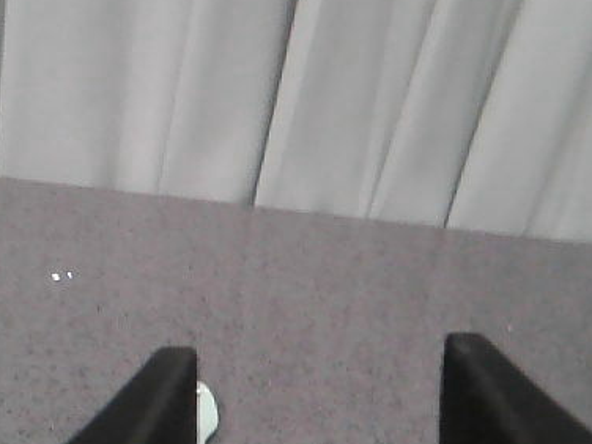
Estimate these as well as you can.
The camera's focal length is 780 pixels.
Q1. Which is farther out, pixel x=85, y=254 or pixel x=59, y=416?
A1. Pixel x=85, y=254.

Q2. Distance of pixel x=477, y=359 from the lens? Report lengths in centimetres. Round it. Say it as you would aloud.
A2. Twelve centimetres.

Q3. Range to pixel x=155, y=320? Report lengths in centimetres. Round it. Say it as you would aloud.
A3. Sixty-five centimetres.

